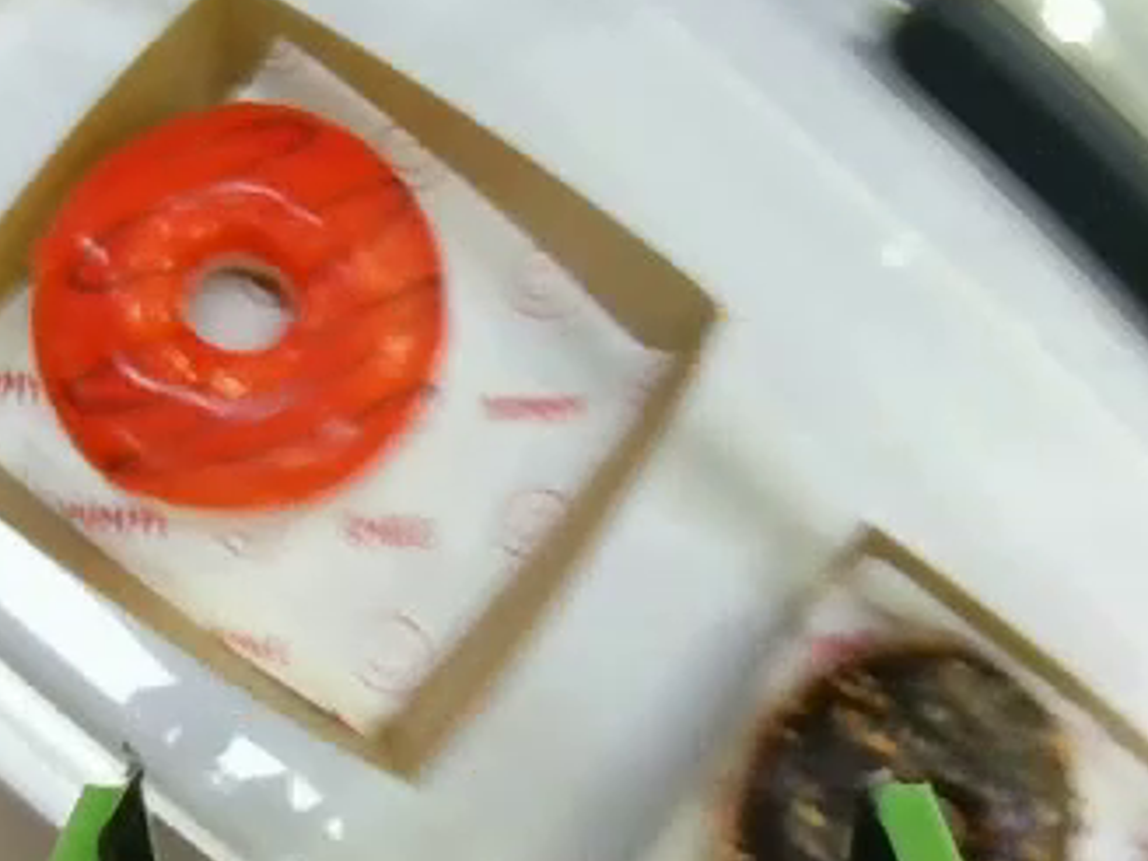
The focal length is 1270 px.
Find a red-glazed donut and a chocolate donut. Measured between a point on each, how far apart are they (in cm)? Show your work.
Red-glazed donut: at (246, 187), depth ≈ 26.4 cm
Chocolate donut: at (915, 712), depth ≈ 27.7 cm
Gap in the image plane ≈ 19.0 cm
Depth gap = 27.7 - 26.4 = 1.3 cm
Total distance = sqrt(gap in the image plane^2 + depth gap^2) = sqrt(19.0^2 + 1.3^2) = 19.0 cm
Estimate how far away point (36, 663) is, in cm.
26.2
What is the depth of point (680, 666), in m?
0.299
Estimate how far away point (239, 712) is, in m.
0.273
